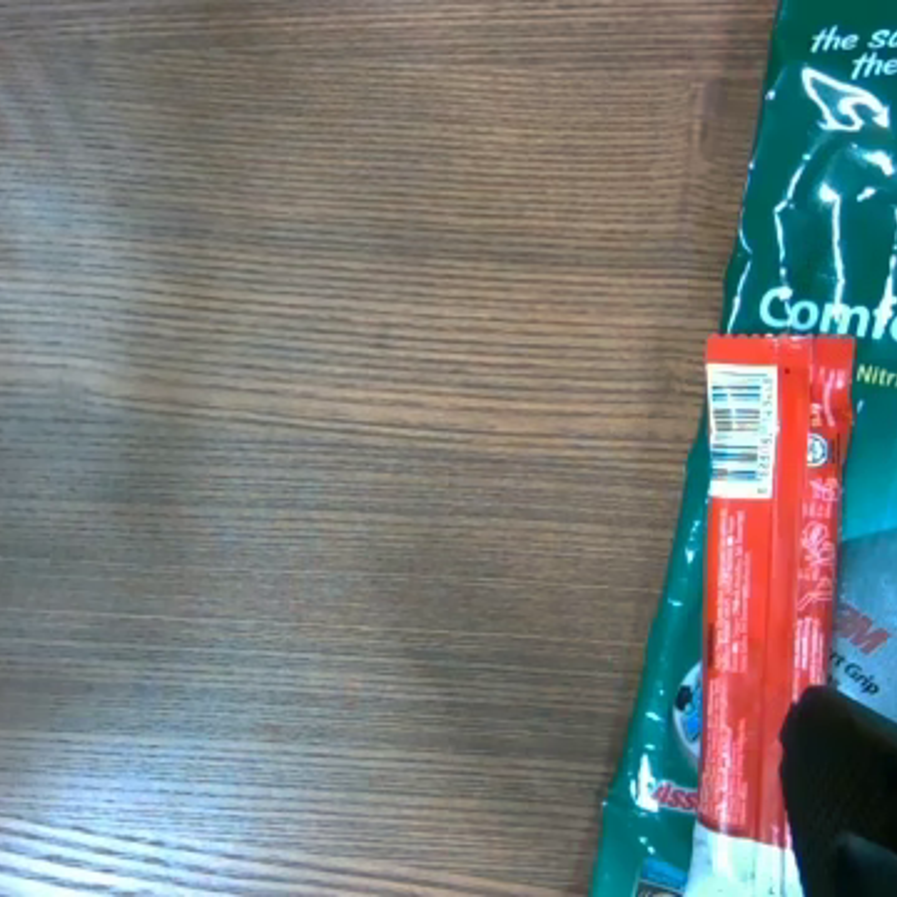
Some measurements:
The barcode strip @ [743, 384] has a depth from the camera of 19.3 centimetres.
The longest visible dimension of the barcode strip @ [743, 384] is 3.1 centimetres.
